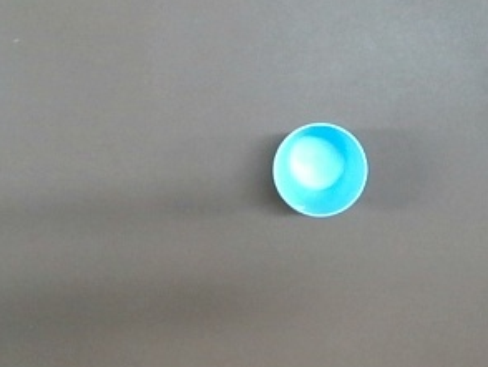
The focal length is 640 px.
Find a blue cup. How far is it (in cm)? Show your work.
Pixel: (319, 163)
Opposite edges: (287, 203), (353, 137)
Size in the image = √((353 − 287)² + (203 − 137)²) = 93 px
Real size ≈ 8.1 cm
Depth = focal length × real size ÷ size in the image = 640 × 8.1 ÷ 93 = 55.7 cm
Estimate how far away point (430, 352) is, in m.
0.635
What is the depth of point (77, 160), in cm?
60.9
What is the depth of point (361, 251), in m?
0.620
